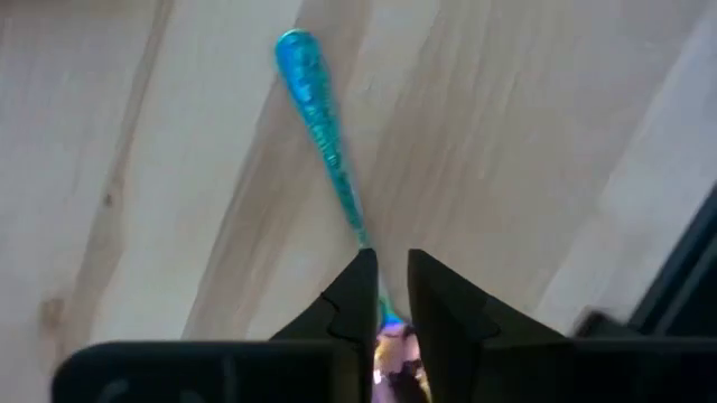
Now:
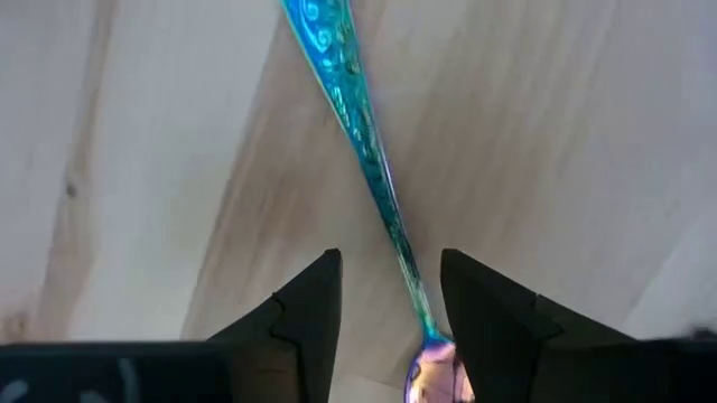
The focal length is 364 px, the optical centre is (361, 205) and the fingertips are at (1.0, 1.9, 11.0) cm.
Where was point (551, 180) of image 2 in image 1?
[478, 190]
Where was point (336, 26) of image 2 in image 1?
[317, 82]
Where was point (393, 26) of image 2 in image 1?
[359, 83]
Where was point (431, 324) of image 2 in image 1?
[389, 307]
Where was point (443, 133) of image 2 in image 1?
[395, 158]
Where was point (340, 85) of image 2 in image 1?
[318, 124]
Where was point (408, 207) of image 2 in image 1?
[369, 213]
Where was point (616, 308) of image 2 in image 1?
[529, 294]
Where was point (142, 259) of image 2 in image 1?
[161, 255]
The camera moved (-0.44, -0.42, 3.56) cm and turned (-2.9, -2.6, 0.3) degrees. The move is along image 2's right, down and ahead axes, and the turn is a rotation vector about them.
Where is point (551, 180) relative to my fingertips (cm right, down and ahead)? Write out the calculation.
Match in image 1: (478, 190)
Lens distortion: small
With the camera's turn undone = (478, 190) rotated by (2.9, 2.6, -0.3) degrees = (497, 170)
Parallax in x = 497 - 551 = -54 px
Pixels from centre = 497 - 361 = 136 px
Depth = (focal length * move right - pixels from centre * move ahead) / parallax = (364 * (-0.44) - 136 * 3.56) / (-54) = (-160.16 - 484.16) / (-54) = -644.32 / (-54) = 11.9 cm
Right of the camera = (x - centre x) * depth / focal length = (551 - 361) * 11.9 / 364 = 6.2 cm
Down from the camera = (y - centre y) * depth / focal length = (180 - 205) * 11.9 / 364 = -0.8 cm
From the fingertips = (right, down, depth) - fingertips = (6.2, -0.8, 11.9) - (1.0, 1.9, 11.0) = (5.2, -2.7, 0.9) cm
Would the fingertips close on that exact spot? no
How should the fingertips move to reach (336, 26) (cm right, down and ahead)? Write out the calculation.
Match in image 1: (317, 82)
Lens distortion: small
With the camera's turn undone = (317, 82) rotated by (2.9, 2.6, -0.3) degrees = (332, 62)
Parallax in y = 62 - 26 = 36 px
Pixels from centre = 62 - 205 = -143 px
Depth = (focal length * move down - pixels from centre * move ahead) / parallax = (364 * (-0.42) - (-143) * 3.56) / 36 = (-152.88 - (-509.08)) / 36 = 356.2 / 36 = 9.9 cm
Right of the camera = (x - centre x) * depth / focal length = (336 - 361) * 9.9 / 364 = -0.7 cm
Down from the camera = (y - centre y) * depth / focal length = (26 - 205) * 9.9 / 364 = -4.9 cm
From the fingertips = (right, down, depth) - fingertips = (-0.7, -4.9, 9.9) - (1.0, 1.9, 11.0) = (-1.7, -6.8, -1.1) cm
Would the fingertips close on that exact spot? no
